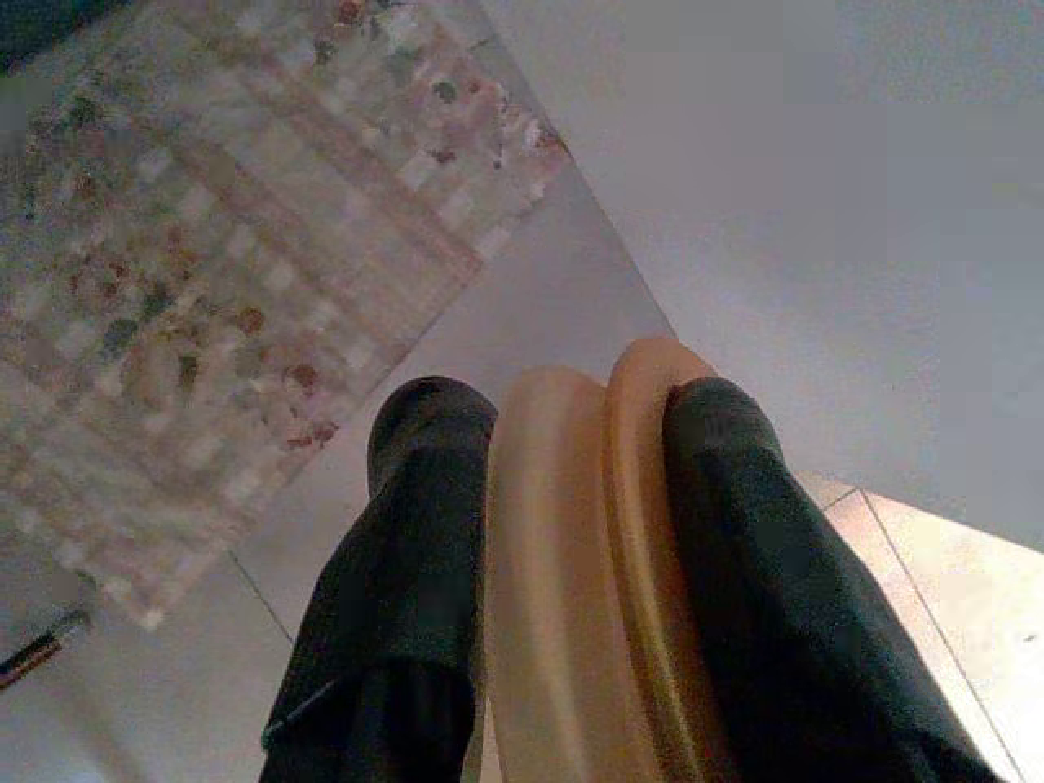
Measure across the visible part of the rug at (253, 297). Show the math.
Actual span: about 38.4 cm
Edges: (46, 114), (365, 396)
Apparent span = sqrt((365 - 46)^2 + (396 - 114)^2) = 426 px
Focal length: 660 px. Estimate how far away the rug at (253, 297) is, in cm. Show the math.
Distance from the camera = focal length * actual span / apparent span = 660 * 38.4 / 426 = 59.5 cm
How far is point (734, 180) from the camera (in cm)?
36.9
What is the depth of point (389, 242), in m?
0.634
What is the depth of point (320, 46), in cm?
60.5
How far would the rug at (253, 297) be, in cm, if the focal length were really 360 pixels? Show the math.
Distance from the camera = focal length * actual span / apparent span = 360 * 38.4 / 426 = 32.5 cm
